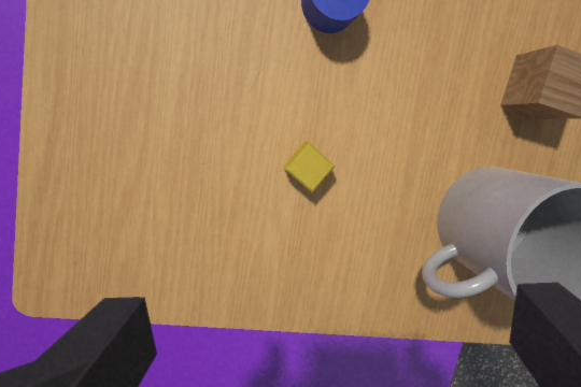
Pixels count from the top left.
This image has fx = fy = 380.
Query: Up or down relative to the camera picture to get the arm pointing at the block at (x=553, y=83)?
Result: Up.
Query: What distance separates the block at (x=553, y=83) from the camera? Roughly is fine.
Result: About 10 in.
Query: Looking through the gripper camera, what's the vertical distance between the gripper's aim line and the spot at (x=237, y=69)? Roughly is fine.
Result: 2 in up.
Query: Are my finger tips less than 10 in off from the block at (x=309, y=166)? Reply YES or NO.
Result: YES.
Query: How far are you from the mug? Measure from the fingertips. Roughly is fine.
Result: About 10 in.
Query: What is the lateral distance, with direction, from the gripper tips to the block at (x=553, y=83)? Roughly is fine.
Result: 6 in right.
